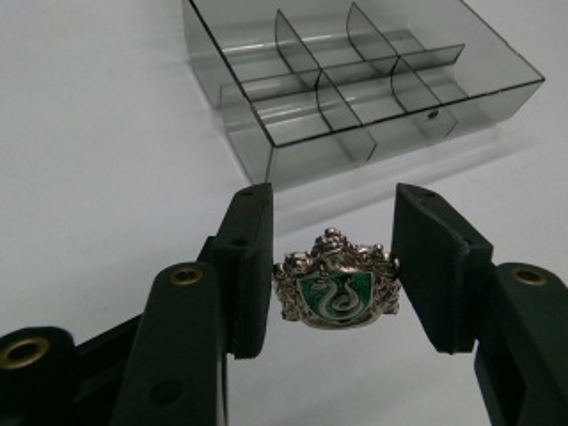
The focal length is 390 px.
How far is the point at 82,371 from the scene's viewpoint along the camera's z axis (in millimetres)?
65

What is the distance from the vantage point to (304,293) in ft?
0.33

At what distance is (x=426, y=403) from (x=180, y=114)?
191 millimetres

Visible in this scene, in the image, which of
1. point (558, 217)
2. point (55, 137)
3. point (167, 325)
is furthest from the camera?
point (558, 217)

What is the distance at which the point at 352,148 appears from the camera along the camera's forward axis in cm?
19.0

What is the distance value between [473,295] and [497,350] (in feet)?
0.04

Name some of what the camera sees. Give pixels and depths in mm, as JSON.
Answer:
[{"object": "small metal crest badge", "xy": [336, 288], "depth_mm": 98}]

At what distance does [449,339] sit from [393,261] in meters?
0.03

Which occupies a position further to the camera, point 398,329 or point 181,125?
point 181,125

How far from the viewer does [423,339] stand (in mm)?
172

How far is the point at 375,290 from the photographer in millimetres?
100

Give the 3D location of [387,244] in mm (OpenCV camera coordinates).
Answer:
(54, 16, 196)

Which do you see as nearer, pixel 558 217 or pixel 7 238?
pixel 7 238

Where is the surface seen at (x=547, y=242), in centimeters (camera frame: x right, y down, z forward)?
(15.3, 1.7, 21.2)

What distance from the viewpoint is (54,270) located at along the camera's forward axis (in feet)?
0.54

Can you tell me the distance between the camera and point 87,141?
20.1cm

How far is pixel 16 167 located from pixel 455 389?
0.737 feet

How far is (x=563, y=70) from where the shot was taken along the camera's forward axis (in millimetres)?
310
